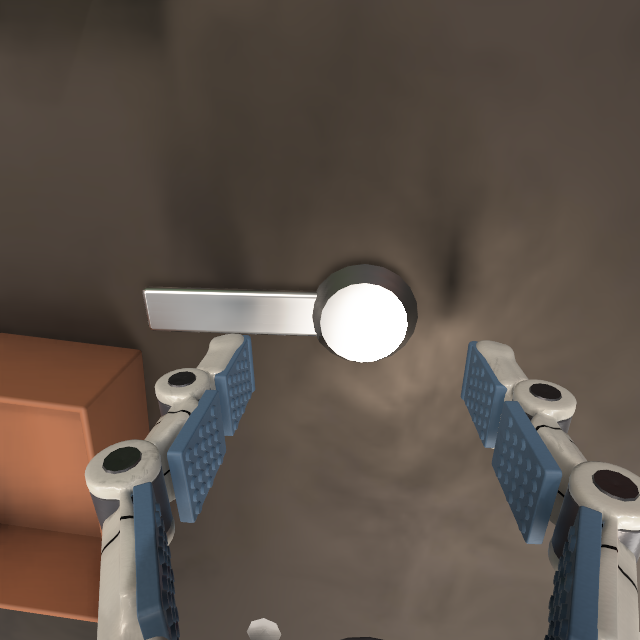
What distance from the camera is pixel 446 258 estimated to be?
0.536 ft

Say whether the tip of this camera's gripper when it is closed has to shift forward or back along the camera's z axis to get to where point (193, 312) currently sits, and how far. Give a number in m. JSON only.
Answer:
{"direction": "forward", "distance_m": 0.039}

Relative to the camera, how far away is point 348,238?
163 millimetres

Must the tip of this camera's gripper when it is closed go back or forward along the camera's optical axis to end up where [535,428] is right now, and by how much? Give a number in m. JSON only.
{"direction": "back", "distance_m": 0.037}

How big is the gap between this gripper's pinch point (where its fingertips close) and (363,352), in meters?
0.034

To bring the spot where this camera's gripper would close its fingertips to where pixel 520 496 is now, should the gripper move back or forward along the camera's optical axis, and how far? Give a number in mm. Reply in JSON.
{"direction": "back", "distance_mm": 39}

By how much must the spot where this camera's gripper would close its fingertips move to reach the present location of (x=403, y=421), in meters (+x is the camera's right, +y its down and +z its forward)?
(0.027, 0.026, 0.058)

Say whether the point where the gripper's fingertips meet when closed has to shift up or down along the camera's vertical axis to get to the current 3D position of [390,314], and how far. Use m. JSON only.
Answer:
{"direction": "up", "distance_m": 0.023}

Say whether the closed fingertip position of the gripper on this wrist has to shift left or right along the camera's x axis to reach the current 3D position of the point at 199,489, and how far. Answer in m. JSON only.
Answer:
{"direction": "left", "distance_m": 0.042}

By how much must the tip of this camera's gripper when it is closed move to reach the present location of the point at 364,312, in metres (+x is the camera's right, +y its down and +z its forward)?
(0.005, -0.024, 0.025)

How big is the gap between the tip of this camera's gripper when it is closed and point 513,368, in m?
0.048

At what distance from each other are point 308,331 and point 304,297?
0.015m

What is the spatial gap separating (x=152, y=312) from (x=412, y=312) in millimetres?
107

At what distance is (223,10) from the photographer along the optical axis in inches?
5.36

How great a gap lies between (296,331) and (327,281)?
0.025 m

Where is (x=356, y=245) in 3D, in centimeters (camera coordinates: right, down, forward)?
(1.4, -2.9, 16.4)

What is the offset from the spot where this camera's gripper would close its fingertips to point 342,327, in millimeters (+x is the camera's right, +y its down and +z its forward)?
(-3, -18, 28)

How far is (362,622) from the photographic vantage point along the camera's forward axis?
26.0cm

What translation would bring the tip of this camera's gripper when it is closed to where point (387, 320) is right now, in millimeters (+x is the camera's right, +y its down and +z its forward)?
(14, -21, 26)

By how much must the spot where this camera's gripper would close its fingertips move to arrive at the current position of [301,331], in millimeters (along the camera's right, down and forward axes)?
(-20, -16, 38)
